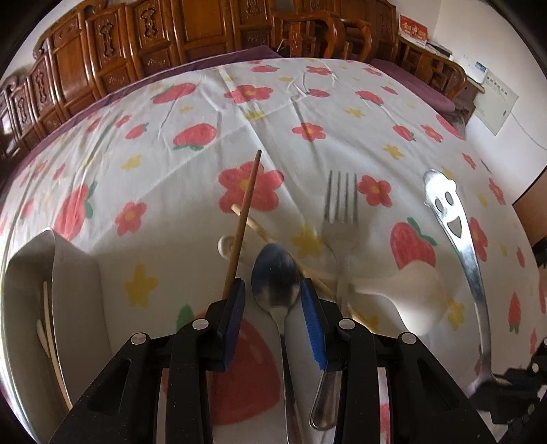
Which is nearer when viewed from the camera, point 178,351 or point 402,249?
point 178,351

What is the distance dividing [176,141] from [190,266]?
14.6 cm

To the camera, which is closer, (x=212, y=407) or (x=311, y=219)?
(x=212, y=407)

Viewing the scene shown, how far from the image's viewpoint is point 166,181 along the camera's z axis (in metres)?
0.170

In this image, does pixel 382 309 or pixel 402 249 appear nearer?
pixel 382 309

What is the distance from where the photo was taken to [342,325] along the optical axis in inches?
3.01

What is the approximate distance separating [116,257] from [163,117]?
0.200m

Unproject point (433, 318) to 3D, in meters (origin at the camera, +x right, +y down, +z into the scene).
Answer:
(0.103, 0.055, 0.098)

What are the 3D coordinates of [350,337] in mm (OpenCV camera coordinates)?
(30, 40, 69)

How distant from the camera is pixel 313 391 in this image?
9.8 cm

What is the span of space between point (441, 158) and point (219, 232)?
28.9 centimetres

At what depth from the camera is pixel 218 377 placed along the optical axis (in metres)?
0.101

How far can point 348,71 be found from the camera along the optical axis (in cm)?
32.7

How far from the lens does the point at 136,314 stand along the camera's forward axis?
11.6 cm

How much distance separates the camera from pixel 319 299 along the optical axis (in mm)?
98

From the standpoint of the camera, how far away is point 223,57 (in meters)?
0.643

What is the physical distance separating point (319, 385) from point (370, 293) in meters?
0.065
